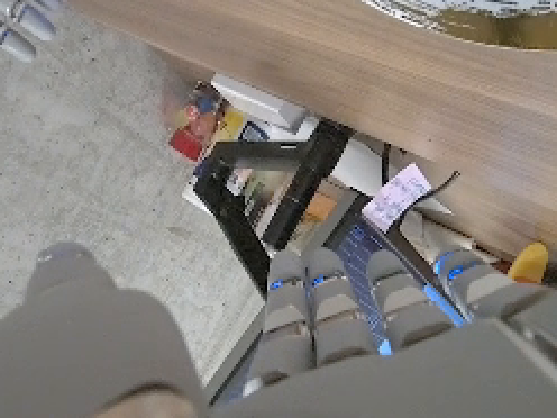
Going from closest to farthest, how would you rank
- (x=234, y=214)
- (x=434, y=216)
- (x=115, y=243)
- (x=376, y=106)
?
(x=376, y=106) < (x=234, y=214) < (x=434, y=216) < (x=115, y=243)

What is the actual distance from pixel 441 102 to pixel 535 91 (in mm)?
87

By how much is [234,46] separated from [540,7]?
0.366 meters

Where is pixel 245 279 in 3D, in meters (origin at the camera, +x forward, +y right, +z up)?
(1.624, -0.116, -0.216)

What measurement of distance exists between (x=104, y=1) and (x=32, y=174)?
395 millimetres

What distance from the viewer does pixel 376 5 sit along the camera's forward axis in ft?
0.966

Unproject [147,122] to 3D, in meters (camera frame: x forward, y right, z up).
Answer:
(1.094, -0.299, 0.176)

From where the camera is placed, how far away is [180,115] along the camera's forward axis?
104.5 cm

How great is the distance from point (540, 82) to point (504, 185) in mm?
183

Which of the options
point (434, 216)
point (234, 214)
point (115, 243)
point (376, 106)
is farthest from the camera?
point (115, 243)

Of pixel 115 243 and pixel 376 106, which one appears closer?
pixel 376 106

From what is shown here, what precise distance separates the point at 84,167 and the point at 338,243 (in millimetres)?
655

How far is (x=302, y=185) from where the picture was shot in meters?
0.648

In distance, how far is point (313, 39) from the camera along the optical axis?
427mm

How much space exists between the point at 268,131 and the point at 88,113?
0.367 m

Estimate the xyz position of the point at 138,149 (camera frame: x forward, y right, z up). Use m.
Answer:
(1.101, -0.322, 0.122)

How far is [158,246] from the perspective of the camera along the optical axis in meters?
1.268

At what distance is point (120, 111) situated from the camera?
1030 millimetres

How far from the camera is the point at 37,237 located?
0.993m

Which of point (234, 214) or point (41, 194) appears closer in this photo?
point (234, 214)

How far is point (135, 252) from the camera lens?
1217mm

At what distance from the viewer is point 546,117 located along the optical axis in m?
0.340

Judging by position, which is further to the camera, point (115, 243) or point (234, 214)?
point (115, 243)
